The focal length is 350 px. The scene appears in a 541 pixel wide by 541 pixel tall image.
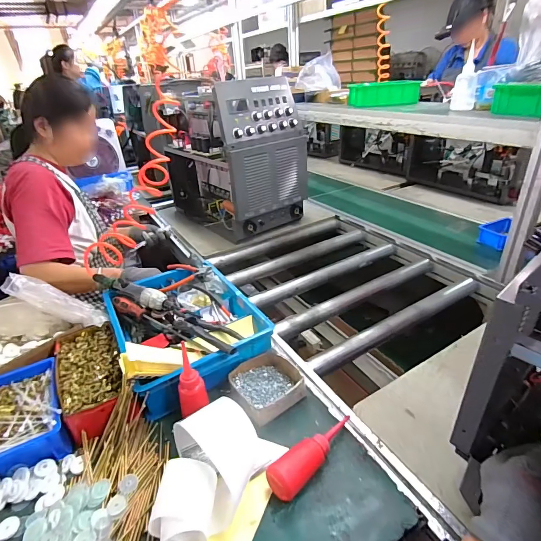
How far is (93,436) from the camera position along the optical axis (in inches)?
21.82

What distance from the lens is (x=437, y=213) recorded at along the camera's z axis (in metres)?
1.417

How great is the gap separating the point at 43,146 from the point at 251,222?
0.667m

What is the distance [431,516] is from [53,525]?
519mm

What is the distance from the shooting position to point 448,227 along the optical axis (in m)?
1.327

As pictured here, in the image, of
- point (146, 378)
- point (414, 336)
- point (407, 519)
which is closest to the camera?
point (407, 519)

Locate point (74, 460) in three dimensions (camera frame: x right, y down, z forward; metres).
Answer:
(-0.310, 0.300, 0.550)

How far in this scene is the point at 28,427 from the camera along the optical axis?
0.556m

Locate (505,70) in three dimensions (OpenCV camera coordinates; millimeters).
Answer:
(650, -552, 960)

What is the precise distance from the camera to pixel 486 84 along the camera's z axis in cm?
100.5

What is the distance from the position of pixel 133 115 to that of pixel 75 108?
1.354 meters

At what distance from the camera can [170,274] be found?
0.924 meters

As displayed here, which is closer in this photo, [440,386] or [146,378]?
[146,378]

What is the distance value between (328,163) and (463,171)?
0.922 m

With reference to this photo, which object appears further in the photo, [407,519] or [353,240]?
[353,240]

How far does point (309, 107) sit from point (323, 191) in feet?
1.397

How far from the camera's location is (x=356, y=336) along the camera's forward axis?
850 millimetres

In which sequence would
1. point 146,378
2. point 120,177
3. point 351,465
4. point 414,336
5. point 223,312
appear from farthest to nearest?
point 414,336 → point 120,177 → point 223,312 → point 146,378 → point 351,465

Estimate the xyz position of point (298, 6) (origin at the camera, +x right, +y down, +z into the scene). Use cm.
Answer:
(14.4, -136.7, 180.2)

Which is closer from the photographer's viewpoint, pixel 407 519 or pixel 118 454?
pixel 407 519

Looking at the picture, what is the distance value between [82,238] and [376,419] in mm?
949

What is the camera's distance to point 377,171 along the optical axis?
2087 mm

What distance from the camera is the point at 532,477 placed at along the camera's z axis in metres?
0.330
